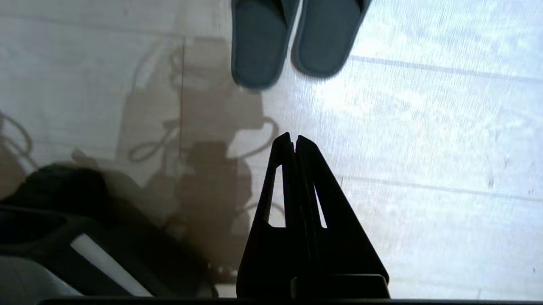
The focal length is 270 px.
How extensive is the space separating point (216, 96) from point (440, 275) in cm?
53.8

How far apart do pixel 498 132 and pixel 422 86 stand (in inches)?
6.14

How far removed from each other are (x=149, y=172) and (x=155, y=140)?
0.06 meters

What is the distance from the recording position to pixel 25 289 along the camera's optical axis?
0.25 metres

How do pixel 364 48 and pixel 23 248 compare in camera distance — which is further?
pixel 364 48

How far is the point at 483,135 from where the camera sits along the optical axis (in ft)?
1.47

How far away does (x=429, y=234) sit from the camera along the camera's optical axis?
0.50 meters

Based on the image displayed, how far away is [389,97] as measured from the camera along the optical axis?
43.6 centimetres

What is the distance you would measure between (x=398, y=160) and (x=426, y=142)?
5.3cm

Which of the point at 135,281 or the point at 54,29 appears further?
the point at 54,29

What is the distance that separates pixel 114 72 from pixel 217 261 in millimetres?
378

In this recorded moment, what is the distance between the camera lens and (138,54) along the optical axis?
1.396 feet

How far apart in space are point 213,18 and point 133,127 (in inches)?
8.66

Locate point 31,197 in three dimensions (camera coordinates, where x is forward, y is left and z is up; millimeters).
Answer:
(354, 316, -59)

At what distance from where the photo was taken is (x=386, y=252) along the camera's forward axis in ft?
1.67

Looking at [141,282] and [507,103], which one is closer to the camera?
[141,282]

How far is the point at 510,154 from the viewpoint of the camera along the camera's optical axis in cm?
45.6

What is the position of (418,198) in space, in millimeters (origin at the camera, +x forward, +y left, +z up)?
(481, -258, -82)

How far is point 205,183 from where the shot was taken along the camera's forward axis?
48.1 cm

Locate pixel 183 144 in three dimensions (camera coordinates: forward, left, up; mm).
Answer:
(463, 150, 13)

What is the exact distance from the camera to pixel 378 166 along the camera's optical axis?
0.47 meters
